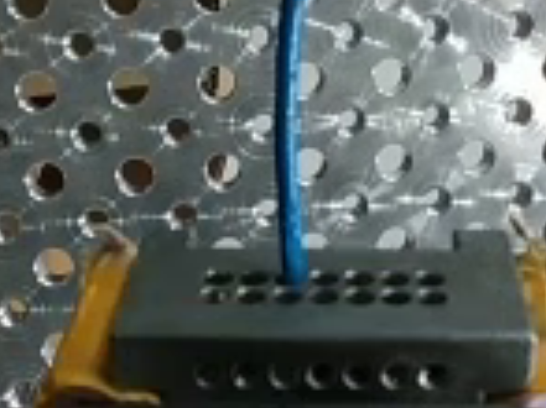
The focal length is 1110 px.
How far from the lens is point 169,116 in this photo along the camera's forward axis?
0.877ft

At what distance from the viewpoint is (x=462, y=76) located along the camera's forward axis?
0.270 metres

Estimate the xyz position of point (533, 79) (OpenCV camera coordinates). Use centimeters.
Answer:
(6.3, -3.0, 27.0)

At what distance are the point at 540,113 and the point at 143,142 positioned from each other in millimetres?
97

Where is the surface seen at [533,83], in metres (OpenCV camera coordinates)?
(0.063, -0.029, 0.271)

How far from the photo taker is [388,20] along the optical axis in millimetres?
266

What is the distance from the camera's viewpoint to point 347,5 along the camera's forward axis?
0.866ft

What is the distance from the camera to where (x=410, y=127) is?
0.272 metres

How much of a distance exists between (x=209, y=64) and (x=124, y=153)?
29mm

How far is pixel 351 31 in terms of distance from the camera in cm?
26.7

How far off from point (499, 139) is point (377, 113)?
0.031 m

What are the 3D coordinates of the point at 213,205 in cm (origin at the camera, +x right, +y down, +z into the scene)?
(-1.4, 0.0, 27.1)

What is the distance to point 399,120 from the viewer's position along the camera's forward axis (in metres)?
0.271

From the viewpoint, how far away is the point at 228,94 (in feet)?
0.880

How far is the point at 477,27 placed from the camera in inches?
10.50
